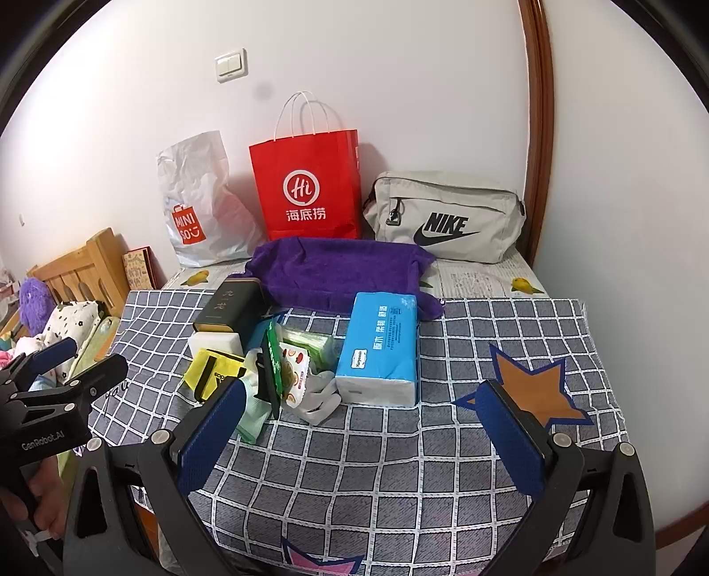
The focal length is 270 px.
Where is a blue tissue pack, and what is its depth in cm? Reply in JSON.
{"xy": [375, 372], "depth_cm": 28.7}
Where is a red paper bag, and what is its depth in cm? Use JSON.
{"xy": [309, 187], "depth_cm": 55.7}
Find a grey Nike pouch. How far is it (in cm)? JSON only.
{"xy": [459, 216], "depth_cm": 53.2}
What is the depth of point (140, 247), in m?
0.782
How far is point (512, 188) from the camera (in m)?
0.521
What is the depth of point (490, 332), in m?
0.390
